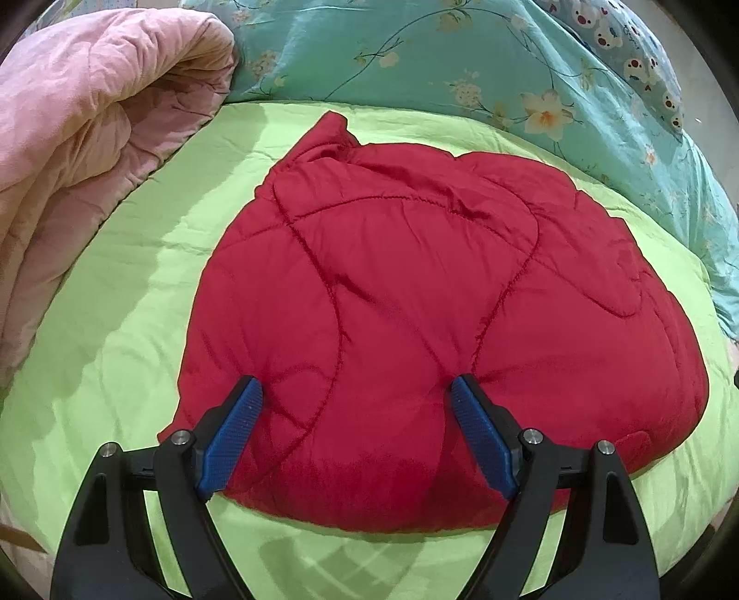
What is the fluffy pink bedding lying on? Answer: The pink bedding is lying on the light green sheet.
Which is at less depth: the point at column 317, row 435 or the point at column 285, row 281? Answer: point at column 317, row 435
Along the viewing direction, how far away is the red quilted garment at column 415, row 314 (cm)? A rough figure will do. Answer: 12
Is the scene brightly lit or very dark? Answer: Brightly lit.
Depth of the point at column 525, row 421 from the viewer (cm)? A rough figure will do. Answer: 10
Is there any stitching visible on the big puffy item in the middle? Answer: Yes, curved lines of stitching run across it.
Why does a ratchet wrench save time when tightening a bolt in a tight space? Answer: It can swing back without turning the bolt, so you don't have to lift it off and reposition it.
